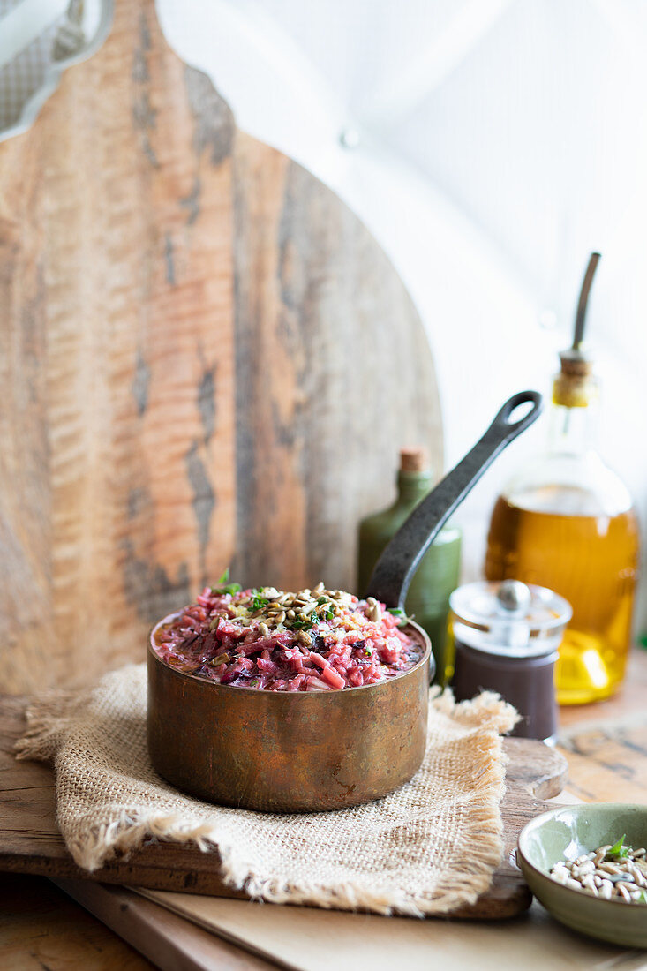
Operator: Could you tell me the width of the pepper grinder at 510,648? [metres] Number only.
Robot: 0.066
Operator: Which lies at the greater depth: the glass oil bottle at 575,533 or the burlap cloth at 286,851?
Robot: glass oil bottle
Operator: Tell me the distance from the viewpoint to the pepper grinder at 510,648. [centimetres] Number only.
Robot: 82.7
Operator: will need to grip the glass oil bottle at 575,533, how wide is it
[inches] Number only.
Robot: 3.7
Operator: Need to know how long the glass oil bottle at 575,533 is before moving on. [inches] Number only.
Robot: 11.2
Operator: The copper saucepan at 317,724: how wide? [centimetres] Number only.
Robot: 13.9
